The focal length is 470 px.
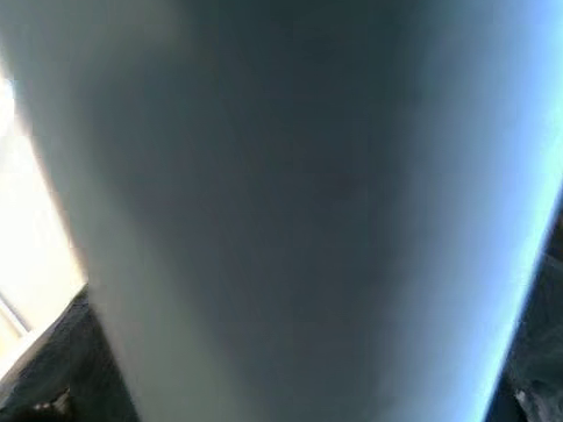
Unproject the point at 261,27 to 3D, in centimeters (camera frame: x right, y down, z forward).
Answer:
(-0.2, -1.6, 4.1)

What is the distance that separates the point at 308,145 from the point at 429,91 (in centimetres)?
1.2

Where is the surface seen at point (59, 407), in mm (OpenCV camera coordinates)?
(-28, 25, 59)

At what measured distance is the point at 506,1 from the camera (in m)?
0.045

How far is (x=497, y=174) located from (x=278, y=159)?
2.5 centimetres

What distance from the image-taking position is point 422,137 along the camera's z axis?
4.6 cm

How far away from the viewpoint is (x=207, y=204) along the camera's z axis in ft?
0.163

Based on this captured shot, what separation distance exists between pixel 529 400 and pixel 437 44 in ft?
0.182

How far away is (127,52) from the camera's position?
0.046 metres

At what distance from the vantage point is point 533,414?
0.219 feet

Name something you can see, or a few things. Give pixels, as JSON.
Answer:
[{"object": "leg", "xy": [316, 217]}]

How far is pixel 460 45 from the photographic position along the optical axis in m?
0.043

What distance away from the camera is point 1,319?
194mm

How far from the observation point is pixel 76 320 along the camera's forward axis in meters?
0.068
